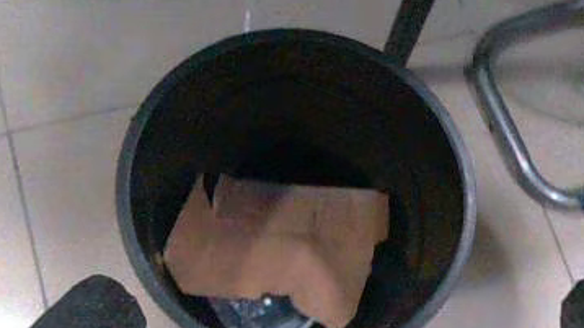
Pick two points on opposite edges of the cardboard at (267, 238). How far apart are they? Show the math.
Physical span: about 18.9 cm
Endpoints: (180, 215), (371, 266)
Span in pixels = sqrt((371 - 180)^2 + (266 - 215)^2) = 198 px
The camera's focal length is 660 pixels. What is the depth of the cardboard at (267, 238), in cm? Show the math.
Distance from the camera = focal length * physical span / span in pixels = 660 * 18.9 / 198 = 63.0 cm
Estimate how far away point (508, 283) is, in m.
0.736
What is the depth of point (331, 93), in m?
0.563
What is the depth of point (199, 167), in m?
0.616
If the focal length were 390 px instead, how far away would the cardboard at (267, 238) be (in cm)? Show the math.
Distance from the camera = focal length * physical span / span in pixels = 390 * 18.9 / 198 = 37.2 cm
